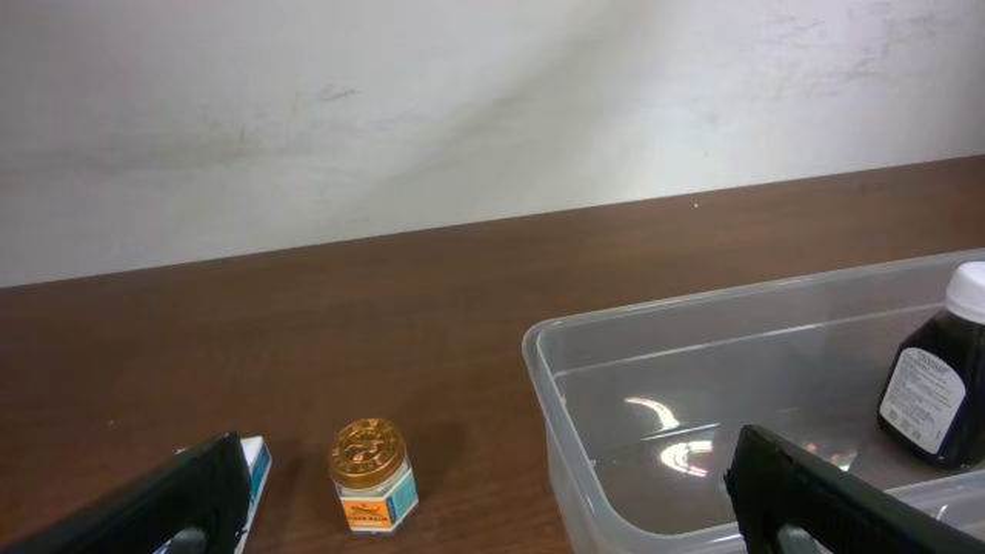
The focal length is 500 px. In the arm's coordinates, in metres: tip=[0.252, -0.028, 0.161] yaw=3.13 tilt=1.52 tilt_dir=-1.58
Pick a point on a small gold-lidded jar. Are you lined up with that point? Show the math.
Small gold-lidded jar: at (371, 470)
Going straight down, the gripper lands: below the picture
Error right in the picture: about -0.068 m
Error up in the picture: about 0.102 m
Picture right, in the arm's axes = (cos(yaw), sin(yaw)) = (cos(3.13), sin(3.13)) = (-1.000, 0.012)
Picture up, in the arm's axes = (-sin(yaw), cos(yaw)) = (-0.012, -1.000)
Move = error right * picture right + error up * picture up = -0.068 * (-1.000, 0.012) + 0.102 * (-0.012, -1.000) = (0.067, -0.103) m
Target = tip + move = (0.252, -0.028) + (0.067, -0.103) = (0.319, -0.131) m
Length of the move = sqrt(0.067^2 + (-0.103)^2) = 0.123 m
Lined up (within 0.02 m)? 0.123 >= 0.02, so no
